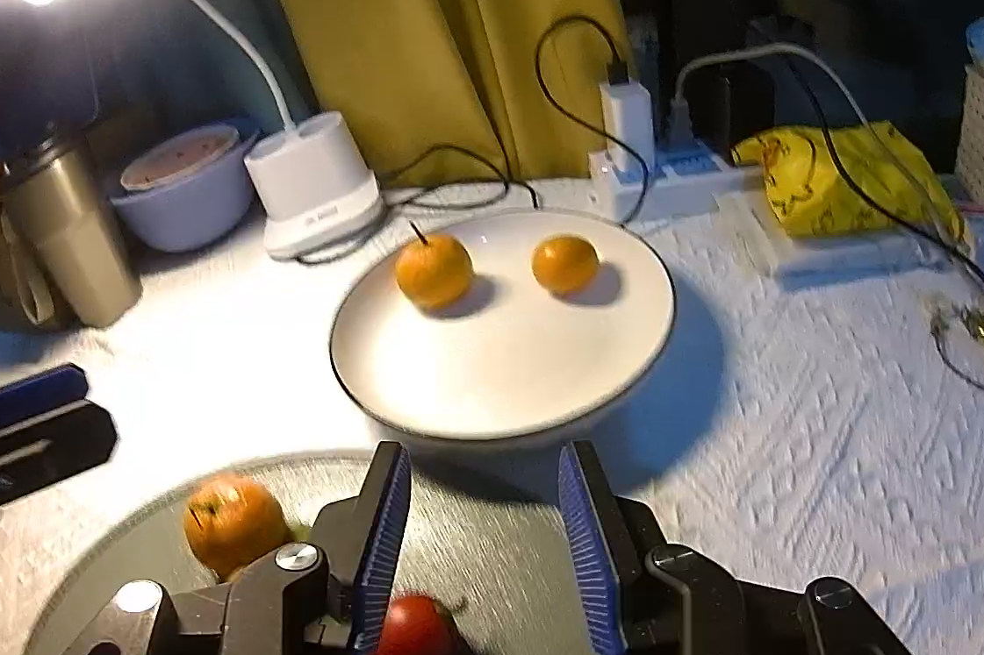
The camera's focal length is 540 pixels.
> Is a finger opening of 9 centimetres too small for the smaller orange near [567, 260]? Write 1 for yes and 0 for no.
0
> The bowl near [191, 209] is fixed in place; which horizontal direction should the red tomato near [415, 640] be shifted to reach it?
left
> Is the bowl near [191, 209] a place that the white plate near [513, 359] reaches by moving closer to the camera or farther from the camera?
farther
> The red tomato near [415, 640] is fixed in place. Closer to the camera or farther from it: which way does the smaller orange near [567, 260] have to go to reach it?
closer
> in this photo, which way does the bowl near [191, 209] have to slide to end up at the white plate near [513, 359]: right or left?
right
> To reach the smaller orange near [567, 260], which vertical direction in the picture must the red tomato near [415, 640] travel?
up
